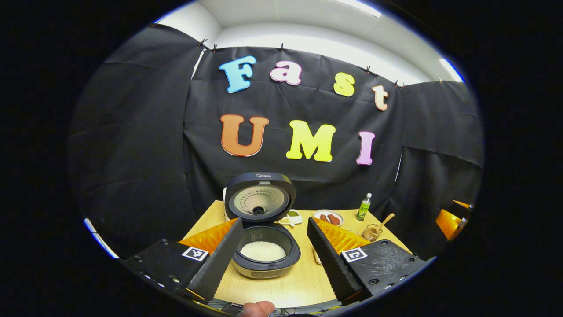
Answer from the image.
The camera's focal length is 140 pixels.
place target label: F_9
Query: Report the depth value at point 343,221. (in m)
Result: The range from the camera to point 343,221 is 0.670 metres.
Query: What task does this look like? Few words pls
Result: Working with a rice cooker
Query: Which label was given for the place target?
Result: The place target label is F_9.
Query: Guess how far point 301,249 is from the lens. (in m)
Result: From the lens, point 301,249 is about 0.469 metres away.
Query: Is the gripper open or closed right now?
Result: The gripper is open.
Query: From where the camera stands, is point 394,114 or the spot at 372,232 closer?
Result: Point 394,114 and the spot at 372,232 differ in depth, and the closer of them is the spot at 372,232.
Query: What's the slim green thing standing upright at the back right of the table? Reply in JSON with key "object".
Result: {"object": "bottle"}
